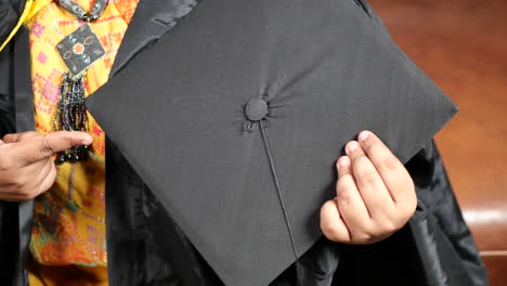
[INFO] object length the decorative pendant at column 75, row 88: 0.12m.
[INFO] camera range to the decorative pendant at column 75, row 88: 0.86m.
